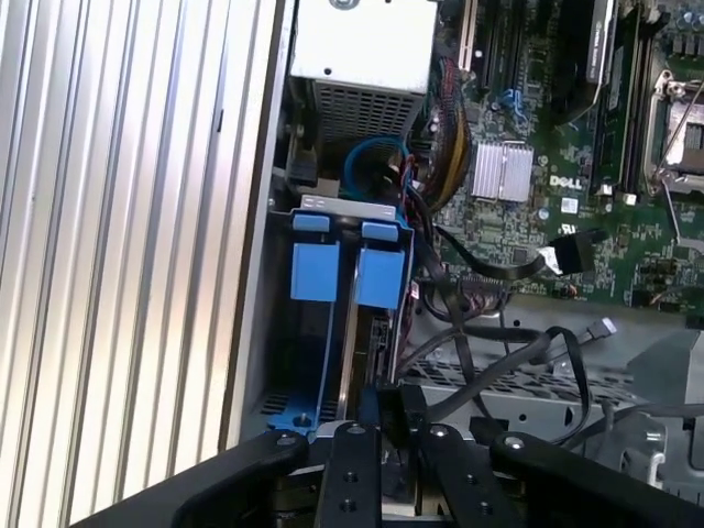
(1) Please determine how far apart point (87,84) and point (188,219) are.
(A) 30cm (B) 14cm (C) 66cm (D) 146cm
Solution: B
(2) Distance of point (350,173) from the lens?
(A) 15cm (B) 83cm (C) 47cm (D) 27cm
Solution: D
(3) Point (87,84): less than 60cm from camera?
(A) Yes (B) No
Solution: A
